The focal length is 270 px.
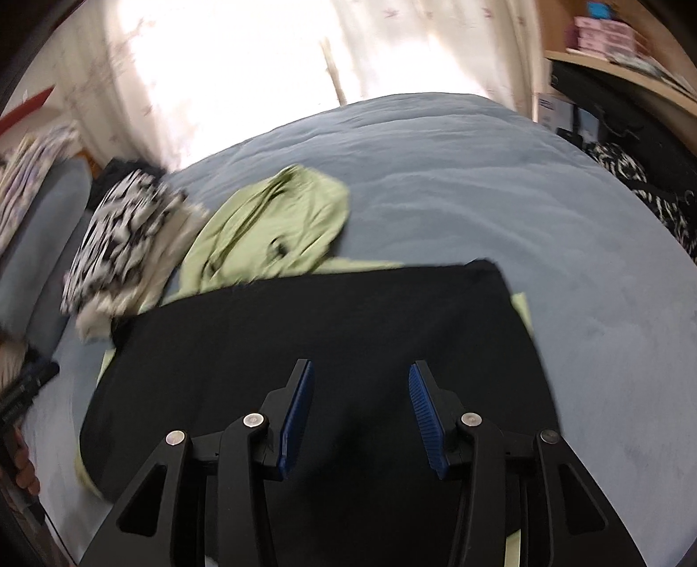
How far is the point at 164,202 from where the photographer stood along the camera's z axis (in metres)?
0.447

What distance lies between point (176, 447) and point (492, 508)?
0.084 m

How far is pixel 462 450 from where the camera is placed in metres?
0.062

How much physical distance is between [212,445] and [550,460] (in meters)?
0.098

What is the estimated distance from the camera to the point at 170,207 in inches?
17.84

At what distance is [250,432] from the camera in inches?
2.66

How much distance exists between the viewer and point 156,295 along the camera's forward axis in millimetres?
384

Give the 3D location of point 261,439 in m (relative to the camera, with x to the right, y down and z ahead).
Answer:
(-0.026, 0.046, 0.069)

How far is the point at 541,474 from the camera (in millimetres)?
45

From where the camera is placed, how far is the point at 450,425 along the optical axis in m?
0.070

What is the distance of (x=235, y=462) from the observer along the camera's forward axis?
2.17 inches

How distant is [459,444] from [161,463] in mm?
86

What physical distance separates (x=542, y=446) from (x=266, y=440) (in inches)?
3.21

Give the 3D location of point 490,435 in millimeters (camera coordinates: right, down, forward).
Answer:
(41, 43, 61)

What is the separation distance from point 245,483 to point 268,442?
0.019 metres

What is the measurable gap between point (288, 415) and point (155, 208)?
53.6 cm

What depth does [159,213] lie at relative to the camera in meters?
0.433

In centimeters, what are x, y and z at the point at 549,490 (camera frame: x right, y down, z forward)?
(5.0, 5.0, 3.8)
